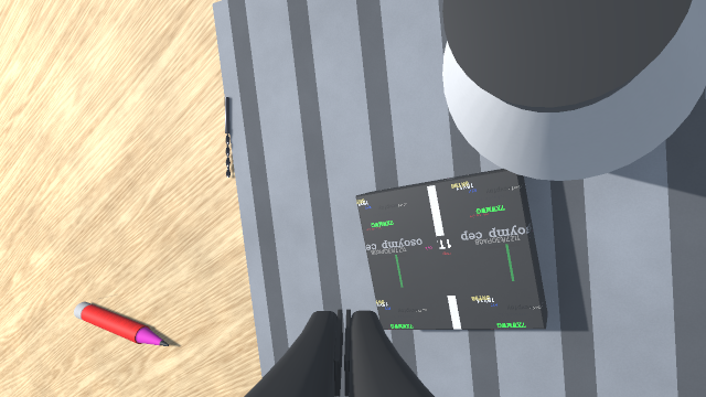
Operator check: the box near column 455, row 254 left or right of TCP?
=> right
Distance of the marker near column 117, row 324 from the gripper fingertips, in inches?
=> 14.7 inches
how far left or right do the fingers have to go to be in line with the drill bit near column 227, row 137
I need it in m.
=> left by 0.094 metres
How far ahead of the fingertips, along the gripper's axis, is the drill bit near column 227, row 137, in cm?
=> 23.1 centimetres
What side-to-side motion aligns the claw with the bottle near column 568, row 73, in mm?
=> right by 31 millimetres
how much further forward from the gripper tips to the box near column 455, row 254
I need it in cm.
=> 12.4 centimetres
